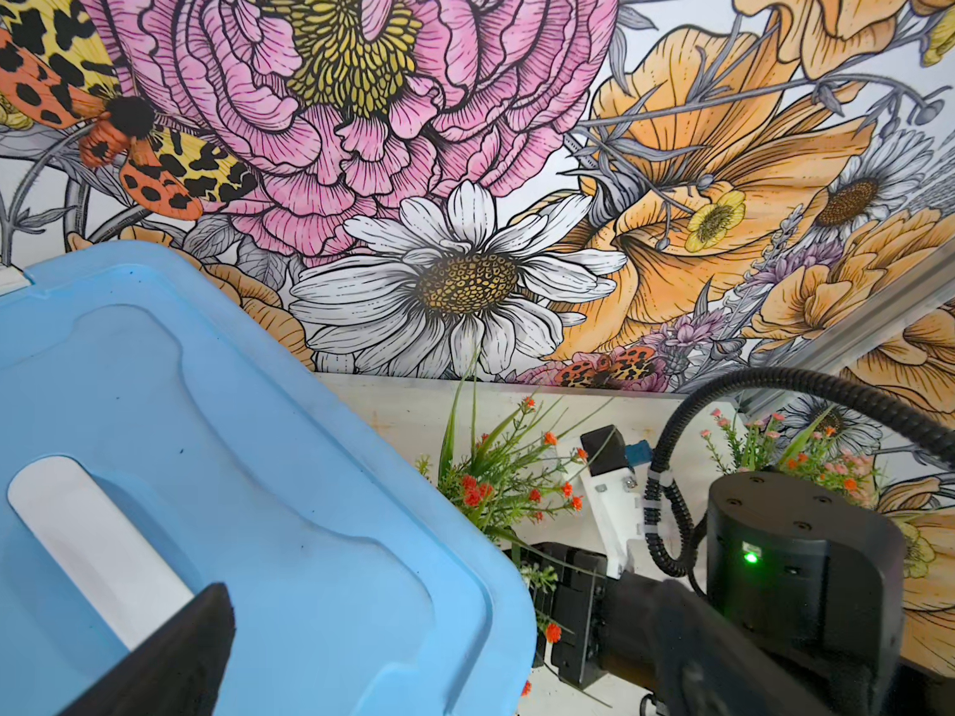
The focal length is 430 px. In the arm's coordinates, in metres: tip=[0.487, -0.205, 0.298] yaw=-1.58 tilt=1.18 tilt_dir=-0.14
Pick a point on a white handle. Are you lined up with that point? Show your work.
White handle: pixel (85, 539)
Where the gripper would land if lowered vertically: (364, 669)
Offset right in the image ≈ -0.118 m
Offset up in the image ≈ 0.037 m
Image right, in the arm's axes = (cos(yaw), sin(yaw)) = (cos(-1.58), sin(-1.58)) = (-0.009, -1.000)
Image up, in the arm's axes = (-sin(yaw), cos(yaw)) = (1.000, -0.009)
Move = offset right × image right + offset up × image up = -0.118 × (-0.009, -1.000) + 0.037 × (1.000, -0.009) = (0.038, 0.118) m
Target = tip + move = (0.487, -0.205) + (0.038, 0.118) = (0.525, -0.087) m
Length of the move = √(0.038² + 0.118²) = 0.124 m
Lined up (within 0.02 m)? 0.124 ≥ 0.02, so no
